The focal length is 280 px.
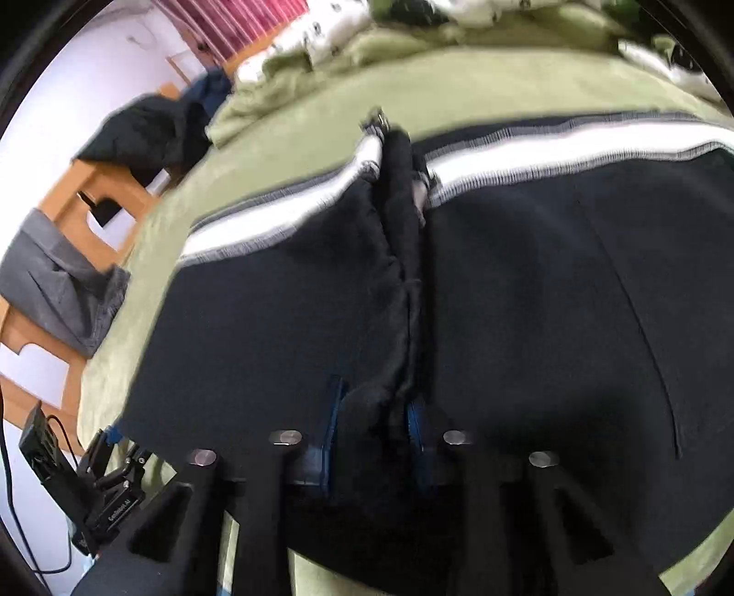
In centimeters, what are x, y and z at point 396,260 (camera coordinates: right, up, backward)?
(1.2, 2.6, -14.0)

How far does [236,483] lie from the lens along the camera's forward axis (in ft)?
0.20

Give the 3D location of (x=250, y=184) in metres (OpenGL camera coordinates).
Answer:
(-0.173, 0.182, -0.347)

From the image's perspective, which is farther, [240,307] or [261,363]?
[240,307]

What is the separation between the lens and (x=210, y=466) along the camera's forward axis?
6.1 cm

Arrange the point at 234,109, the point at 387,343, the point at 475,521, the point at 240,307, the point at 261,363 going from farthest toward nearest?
the point at 234,109 > the point at 240,307 > the point at 261,363 > the point at 387,343 > the point at 475,521

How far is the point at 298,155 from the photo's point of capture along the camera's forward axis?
32.1cm

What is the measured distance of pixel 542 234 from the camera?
0.400 feet

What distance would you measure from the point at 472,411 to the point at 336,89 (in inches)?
24.88

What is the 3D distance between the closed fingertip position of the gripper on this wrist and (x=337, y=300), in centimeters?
5.6

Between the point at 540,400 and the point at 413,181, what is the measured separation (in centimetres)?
14.1

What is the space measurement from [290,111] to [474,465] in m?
0.72

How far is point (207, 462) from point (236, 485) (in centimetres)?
1.1

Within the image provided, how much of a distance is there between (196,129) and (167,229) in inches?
20.45

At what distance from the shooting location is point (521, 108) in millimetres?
197

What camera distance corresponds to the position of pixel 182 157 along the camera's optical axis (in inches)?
26.13

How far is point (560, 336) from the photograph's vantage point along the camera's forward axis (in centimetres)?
10.1

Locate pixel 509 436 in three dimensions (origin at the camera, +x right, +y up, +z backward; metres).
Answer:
(0.054, -0.049, -0.094)

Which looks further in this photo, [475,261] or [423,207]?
[423,207]

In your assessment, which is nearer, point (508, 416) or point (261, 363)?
point (508, 416)

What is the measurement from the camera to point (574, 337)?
0.320ft

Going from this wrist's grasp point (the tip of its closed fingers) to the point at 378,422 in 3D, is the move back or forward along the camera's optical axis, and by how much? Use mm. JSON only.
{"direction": "back", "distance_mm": 26}

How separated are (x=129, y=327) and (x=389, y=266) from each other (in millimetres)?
474

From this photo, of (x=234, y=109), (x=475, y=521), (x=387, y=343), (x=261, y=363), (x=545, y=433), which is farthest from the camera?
(x=234, y=109)

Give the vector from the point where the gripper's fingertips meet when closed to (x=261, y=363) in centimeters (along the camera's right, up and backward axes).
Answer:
(-6.8, 0.5, -3.1)

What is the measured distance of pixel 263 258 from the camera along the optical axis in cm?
20.0

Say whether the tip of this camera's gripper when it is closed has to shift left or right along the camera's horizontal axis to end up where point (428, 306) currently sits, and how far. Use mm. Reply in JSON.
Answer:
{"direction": "right", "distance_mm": 26}
